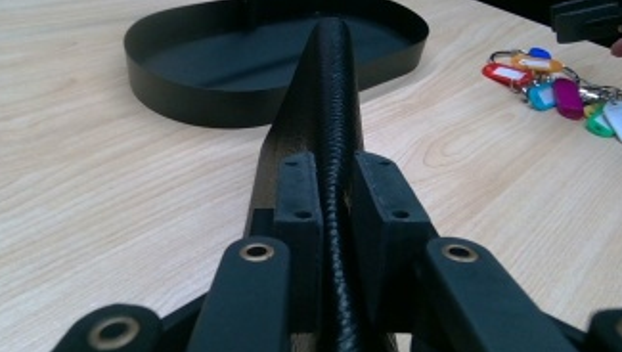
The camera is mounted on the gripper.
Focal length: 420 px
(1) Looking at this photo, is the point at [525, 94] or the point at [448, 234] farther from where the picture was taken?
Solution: the point at [525, 94]
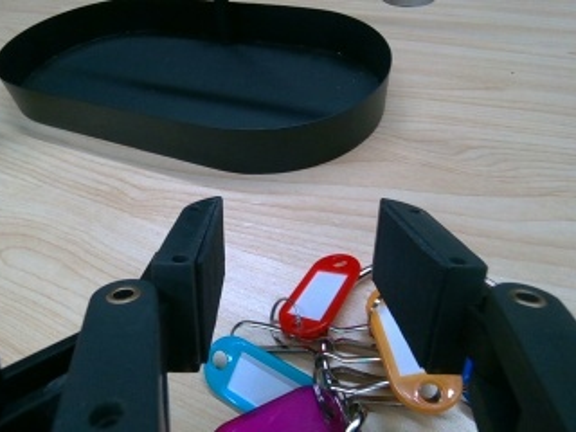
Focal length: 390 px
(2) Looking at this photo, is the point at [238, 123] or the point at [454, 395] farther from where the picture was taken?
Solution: the point at [238, 123]
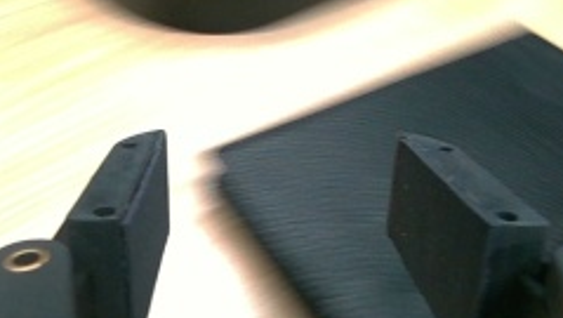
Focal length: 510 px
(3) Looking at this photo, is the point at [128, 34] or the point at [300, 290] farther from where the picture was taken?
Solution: the point at [128, 34]
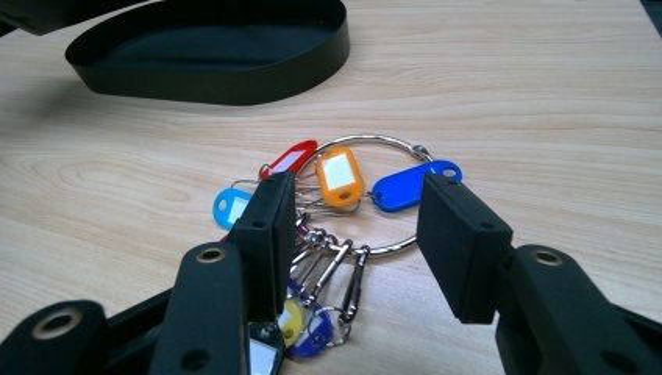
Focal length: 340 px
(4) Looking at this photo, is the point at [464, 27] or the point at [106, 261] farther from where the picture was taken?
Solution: the point at [464, 27]
